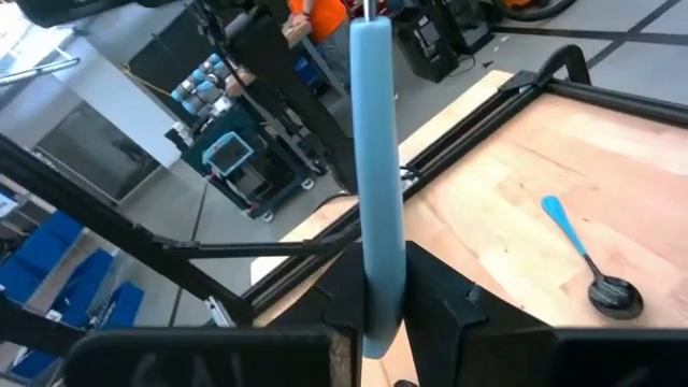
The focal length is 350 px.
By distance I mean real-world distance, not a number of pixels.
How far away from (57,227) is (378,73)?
13.929 feet

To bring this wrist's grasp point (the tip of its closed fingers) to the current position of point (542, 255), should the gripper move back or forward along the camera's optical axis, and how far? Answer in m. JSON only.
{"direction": "forward", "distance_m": 0.327}

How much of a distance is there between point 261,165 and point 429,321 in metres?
2.886

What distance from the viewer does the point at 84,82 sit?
4324mm

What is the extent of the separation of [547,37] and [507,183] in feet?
7.854

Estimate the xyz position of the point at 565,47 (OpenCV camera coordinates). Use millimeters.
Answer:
(391, -263, 612)

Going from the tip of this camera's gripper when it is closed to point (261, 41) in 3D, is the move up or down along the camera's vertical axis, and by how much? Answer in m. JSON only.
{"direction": "up", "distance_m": 0.227}

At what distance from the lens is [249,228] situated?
9.825ft

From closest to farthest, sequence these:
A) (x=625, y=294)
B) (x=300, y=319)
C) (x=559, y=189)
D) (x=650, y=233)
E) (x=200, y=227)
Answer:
(x=300, y=319)
(x=625, y=294)
(x=650, y=233)
(x=559, y=189)
(x=200, y=227)

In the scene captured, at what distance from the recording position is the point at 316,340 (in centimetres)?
3.5

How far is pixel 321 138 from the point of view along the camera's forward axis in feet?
1.833

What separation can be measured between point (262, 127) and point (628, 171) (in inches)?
101.75

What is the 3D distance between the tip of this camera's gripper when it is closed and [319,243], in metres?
0.572

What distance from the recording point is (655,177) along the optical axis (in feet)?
1.361

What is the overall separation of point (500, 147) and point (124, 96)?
512.4cm

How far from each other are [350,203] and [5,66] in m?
5.294

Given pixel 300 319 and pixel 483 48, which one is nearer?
pixel 300 319

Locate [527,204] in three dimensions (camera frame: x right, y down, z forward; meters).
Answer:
(0.262, 0.012, 0.501)

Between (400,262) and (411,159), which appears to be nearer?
(400,262)

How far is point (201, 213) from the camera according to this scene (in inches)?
157.28

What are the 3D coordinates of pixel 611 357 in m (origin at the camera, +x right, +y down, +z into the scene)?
(0.027, 0.017, 0.035)

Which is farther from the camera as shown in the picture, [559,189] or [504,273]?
[559,189]

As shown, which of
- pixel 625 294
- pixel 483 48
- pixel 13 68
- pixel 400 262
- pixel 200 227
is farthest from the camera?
pixel 13 68

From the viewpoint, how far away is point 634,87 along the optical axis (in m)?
1.629

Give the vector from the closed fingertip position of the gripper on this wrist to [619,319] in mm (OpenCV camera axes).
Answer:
(262, 105, 234)

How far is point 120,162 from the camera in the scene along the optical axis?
4733mm

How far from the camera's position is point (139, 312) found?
3254mm
